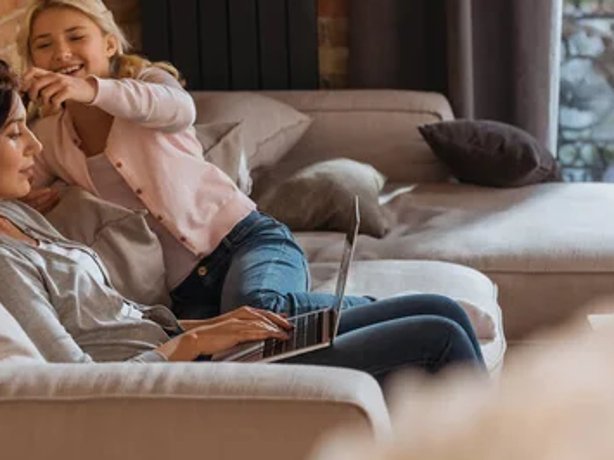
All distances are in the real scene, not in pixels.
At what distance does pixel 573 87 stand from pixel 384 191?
107cm

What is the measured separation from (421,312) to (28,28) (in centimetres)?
105

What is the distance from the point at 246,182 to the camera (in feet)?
12.3

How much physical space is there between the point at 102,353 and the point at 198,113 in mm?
1656

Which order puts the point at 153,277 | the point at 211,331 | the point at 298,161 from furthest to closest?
the point at 298,161
the point at 153,277
the point at 211,331

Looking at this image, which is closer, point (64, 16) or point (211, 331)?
point (211, 331)

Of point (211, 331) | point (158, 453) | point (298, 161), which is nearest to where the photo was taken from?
point (158, 453)

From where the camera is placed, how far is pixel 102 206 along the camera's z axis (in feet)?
9.96

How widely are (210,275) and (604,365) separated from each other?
114 inches

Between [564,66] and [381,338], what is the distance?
2.50 metres

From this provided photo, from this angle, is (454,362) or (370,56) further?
(370,56)

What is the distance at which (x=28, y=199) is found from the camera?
9.99 feet

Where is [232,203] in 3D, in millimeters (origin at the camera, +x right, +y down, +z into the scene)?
(-152, -55, 3174)

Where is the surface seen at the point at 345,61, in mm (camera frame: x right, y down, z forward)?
(115, -511, 4724)

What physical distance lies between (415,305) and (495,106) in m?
2.00

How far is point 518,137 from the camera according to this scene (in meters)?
4.11

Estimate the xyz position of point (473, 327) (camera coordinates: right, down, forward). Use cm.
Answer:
(31, 19, 297)

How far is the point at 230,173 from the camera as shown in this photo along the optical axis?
3.66 m

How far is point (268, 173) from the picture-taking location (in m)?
4.03

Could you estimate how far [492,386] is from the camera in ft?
0.92

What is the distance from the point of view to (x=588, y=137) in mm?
4943

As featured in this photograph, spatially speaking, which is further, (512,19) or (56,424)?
(512,19)

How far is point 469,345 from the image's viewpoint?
260 centimetres
